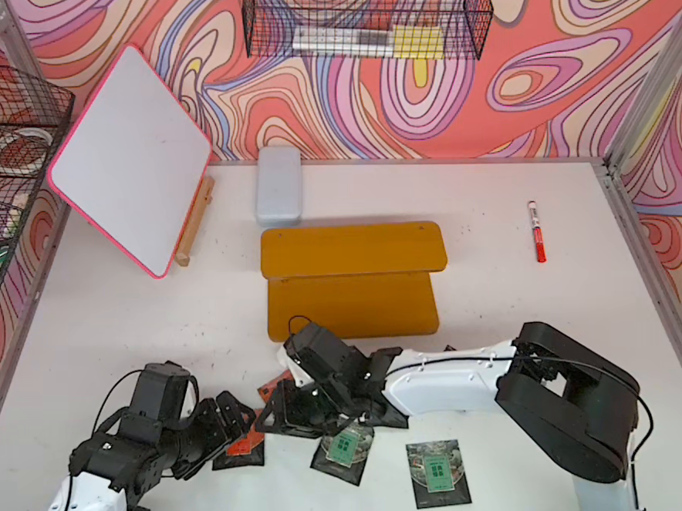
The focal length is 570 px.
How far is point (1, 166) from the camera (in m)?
0.834
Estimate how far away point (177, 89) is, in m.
1.121
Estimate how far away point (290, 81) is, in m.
1.110
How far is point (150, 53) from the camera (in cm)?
106.3
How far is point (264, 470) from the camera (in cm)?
82.8
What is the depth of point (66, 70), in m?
1.074
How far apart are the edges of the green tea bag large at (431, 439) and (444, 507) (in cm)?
9.0
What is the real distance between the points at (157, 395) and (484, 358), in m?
0.369
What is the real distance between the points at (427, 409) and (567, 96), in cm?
78.3
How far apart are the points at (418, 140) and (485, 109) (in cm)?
15.2
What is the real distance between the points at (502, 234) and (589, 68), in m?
0.360
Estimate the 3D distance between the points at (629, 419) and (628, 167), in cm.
87.5
